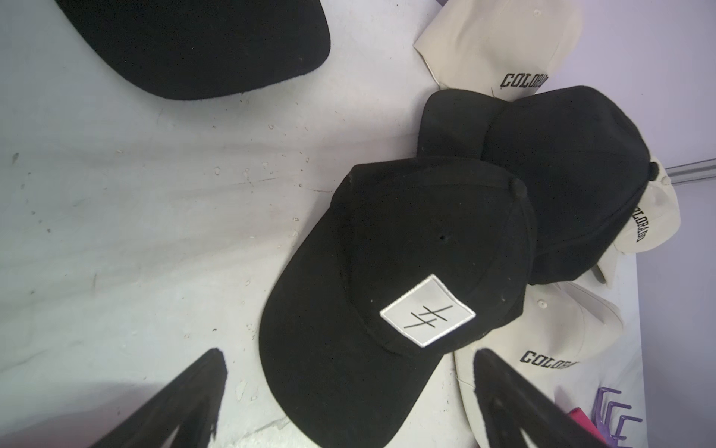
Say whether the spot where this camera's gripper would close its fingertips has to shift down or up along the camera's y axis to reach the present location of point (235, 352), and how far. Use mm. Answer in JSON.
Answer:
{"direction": "down", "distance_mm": 35}

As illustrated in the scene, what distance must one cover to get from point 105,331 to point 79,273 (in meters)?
0.03

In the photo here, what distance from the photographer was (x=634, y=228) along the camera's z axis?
1.425 ft

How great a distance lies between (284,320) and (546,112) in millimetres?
299

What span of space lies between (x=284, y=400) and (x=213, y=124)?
0.19 metres

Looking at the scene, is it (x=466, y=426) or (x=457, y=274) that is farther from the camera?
(x=466, y=426)

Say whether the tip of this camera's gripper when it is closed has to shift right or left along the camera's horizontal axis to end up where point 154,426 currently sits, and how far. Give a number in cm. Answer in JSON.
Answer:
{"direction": "left", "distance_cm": 4.7}

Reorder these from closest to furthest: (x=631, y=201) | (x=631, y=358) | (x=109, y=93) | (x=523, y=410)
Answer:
(x=523, y=410), (x=109, y=93), (x=631, y=201), (x=631, y=358)

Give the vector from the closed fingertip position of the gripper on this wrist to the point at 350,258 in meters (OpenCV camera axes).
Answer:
(-0.001, -0.024, 0.092)

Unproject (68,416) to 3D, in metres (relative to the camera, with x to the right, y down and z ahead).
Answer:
(-0.152, 0.098, 0.134)

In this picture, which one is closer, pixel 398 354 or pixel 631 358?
pixel 398 354

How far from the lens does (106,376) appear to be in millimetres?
143

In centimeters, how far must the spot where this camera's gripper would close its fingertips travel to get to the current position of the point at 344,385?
11.4

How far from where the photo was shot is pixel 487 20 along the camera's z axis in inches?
10.54

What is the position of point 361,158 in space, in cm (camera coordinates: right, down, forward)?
(0.8, -5.6, 24.0)

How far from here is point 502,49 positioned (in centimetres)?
27.7

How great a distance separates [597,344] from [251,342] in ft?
1.11

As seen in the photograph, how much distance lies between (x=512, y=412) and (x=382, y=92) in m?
0.26

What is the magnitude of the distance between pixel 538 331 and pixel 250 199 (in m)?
0.30

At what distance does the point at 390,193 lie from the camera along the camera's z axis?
16.7 centimetres

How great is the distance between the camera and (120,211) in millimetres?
154

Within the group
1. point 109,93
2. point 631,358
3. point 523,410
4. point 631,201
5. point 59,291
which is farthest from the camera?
point 631,358

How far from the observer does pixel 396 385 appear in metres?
0.20

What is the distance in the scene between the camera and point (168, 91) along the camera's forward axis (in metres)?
0.16

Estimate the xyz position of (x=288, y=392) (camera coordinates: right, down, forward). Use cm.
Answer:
(-4.5, 11.3, 17.6)

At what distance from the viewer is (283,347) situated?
0.18 metres

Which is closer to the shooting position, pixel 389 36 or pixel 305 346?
pixel 305 346
